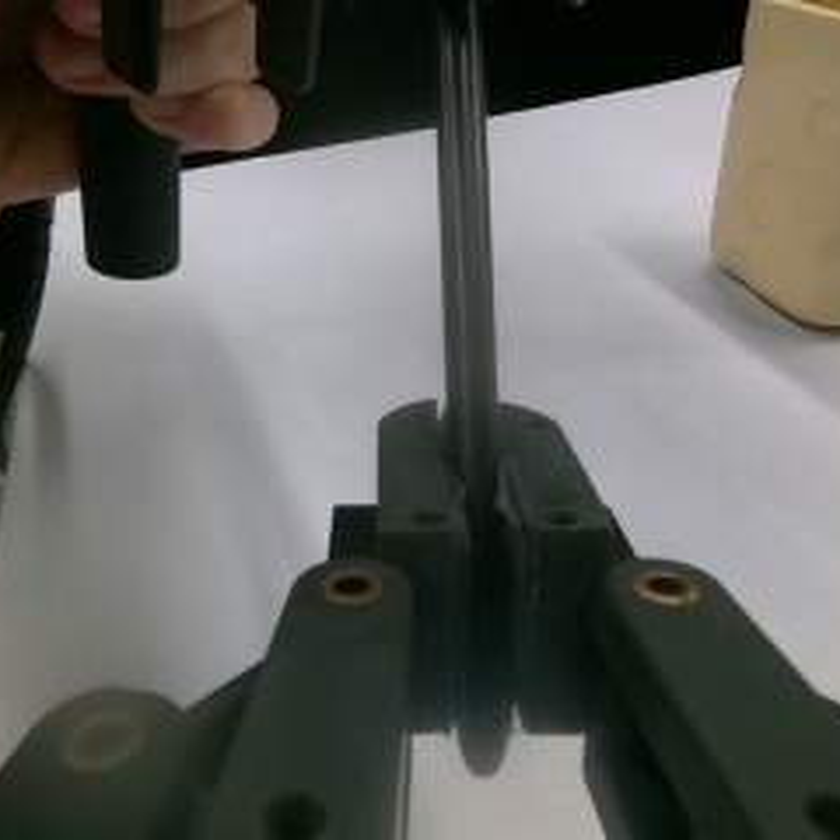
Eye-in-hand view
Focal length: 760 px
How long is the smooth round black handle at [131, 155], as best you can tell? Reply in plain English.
It's about 4.7 cm long.
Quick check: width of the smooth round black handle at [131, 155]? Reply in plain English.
I'd say 2.5 cm.
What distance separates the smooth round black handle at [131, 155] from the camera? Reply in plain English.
Depth: 19.9 cm.
